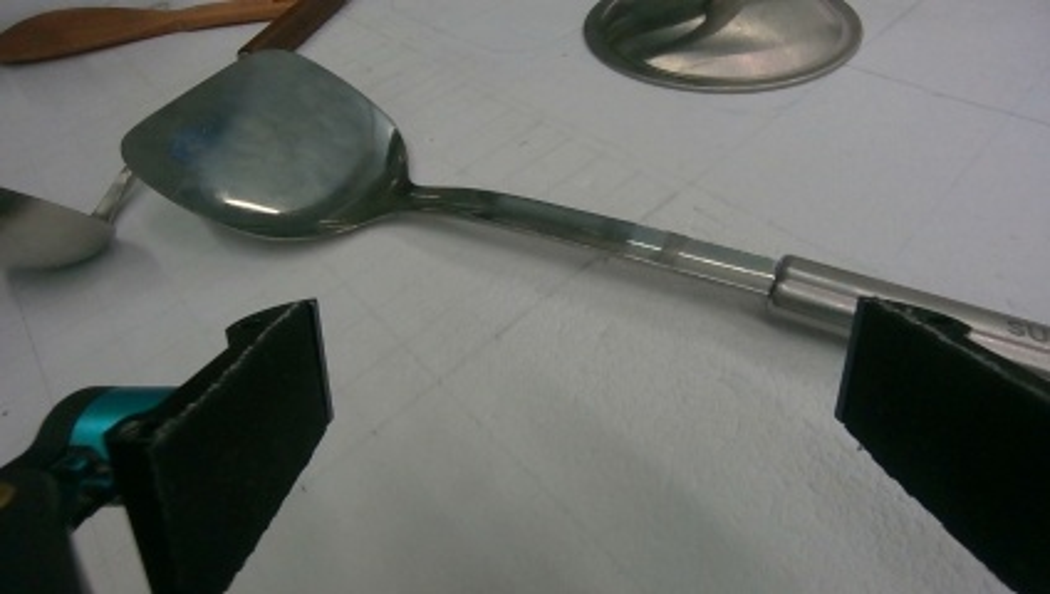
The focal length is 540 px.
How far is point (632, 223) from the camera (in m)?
0.188
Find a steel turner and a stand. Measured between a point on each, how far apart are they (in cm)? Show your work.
Steel turner: at (295, 152), depth ≈ 21.5 cm
Stand: at (724, 38), depth ≈ 27.2 cm
Gap in the image plane ≈ 20.7 cm
Depth gap = 27.2 − 21.5 = 5.7 cm
Total distance = √(gap in the image plane² + depth gap²) = √(20.7² + 5.7²) = 21.5 cm
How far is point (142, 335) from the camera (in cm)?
18.8
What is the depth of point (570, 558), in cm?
12.9
